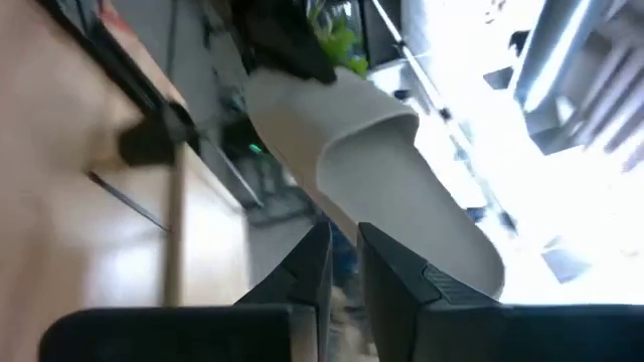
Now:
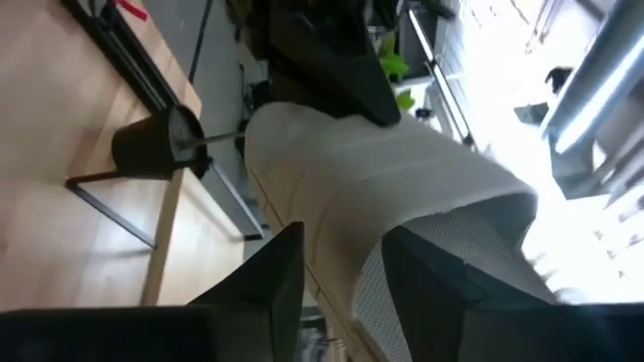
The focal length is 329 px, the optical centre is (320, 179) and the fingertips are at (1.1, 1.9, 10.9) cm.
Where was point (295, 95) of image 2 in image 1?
[274, 65]
